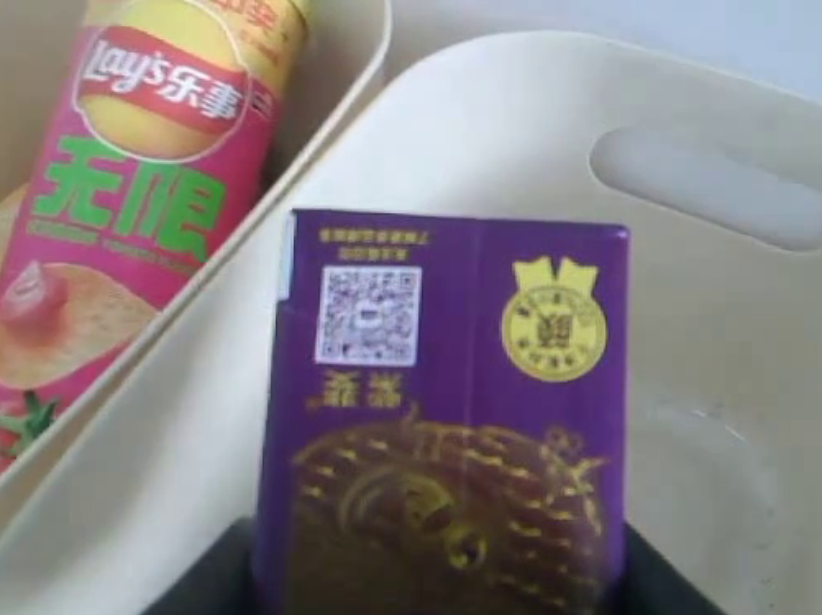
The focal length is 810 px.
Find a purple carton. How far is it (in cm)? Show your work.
Position in the image: (442, 533)
Edge pixels: (261, 495), (623, 512)
Apparent span = √((623 − 261)² + (512 − 495)²) = 362 px
True span ≈ 4.2 cm
Depth = focal length × true span ÷ apparent span = 810 × 4.2 ÷ 362 = 9.4 cm
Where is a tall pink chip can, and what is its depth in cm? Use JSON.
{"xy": [146, 176], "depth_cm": 23.4}
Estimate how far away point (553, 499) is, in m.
0.10
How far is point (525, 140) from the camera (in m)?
0.24
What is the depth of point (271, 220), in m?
0.19
